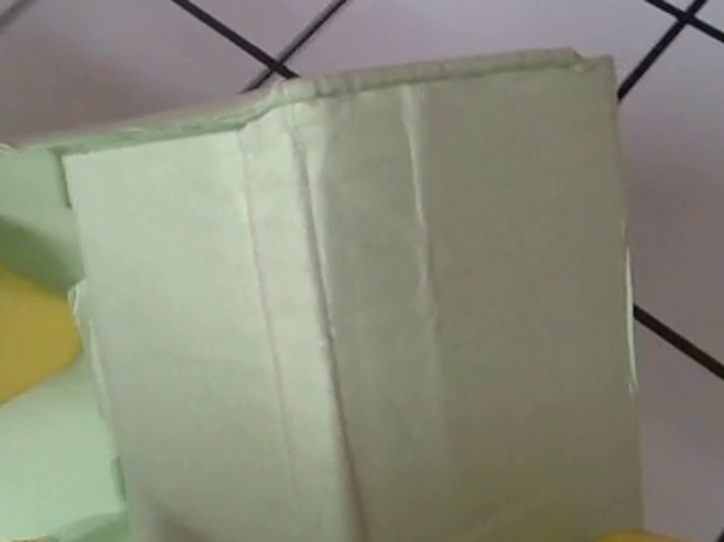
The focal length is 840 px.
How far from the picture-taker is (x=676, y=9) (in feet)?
0.961

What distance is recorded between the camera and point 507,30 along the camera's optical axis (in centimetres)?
29.4

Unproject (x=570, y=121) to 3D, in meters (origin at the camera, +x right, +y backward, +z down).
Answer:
(0.022, -0.091, -0.016)

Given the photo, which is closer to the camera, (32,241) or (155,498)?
(155,498)

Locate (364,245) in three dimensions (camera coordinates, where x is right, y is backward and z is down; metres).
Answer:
(0.000, -0.078, -0.002)

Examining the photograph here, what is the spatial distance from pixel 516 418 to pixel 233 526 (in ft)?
0.111

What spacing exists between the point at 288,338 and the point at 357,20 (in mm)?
239

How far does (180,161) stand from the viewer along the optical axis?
9.0cm

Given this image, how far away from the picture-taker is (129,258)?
10.3 cm

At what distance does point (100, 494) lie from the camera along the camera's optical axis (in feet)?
0.672

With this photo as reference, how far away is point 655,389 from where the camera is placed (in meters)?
0.243

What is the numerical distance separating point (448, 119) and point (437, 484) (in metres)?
0.036

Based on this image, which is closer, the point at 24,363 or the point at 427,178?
the point at 427,178

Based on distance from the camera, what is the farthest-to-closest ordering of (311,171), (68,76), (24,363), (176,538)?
(68,76) > (24,363) > (176,538) > (311,171)

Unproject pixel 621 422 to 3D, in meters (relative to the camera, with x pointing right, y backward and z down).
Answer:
(0.030, -0.098, 0.018)

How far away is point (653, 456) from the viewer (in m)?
0.235

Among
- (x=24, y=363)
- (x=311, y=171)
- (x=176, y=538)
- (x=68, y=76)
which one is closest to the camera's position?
(x=311, y=171)

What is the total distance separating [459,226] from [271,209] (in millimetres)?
19

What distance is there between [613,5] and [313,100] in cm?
25.1

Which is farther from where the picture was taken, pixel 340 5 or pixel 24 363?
pixel 340 5

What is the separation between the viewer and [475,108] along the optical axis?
8.4 centimetres

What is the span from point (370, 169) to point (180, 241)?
2.7 centimetres

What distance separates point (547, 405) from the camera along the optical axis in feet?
0.301
